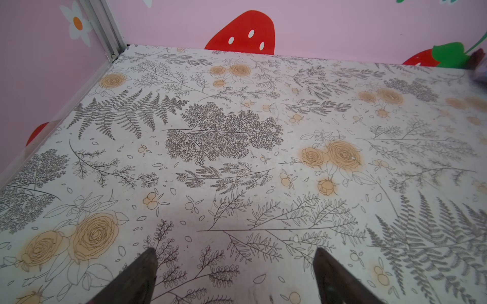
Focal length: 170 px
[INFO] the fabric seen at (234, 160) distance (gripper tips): 118 millimeters
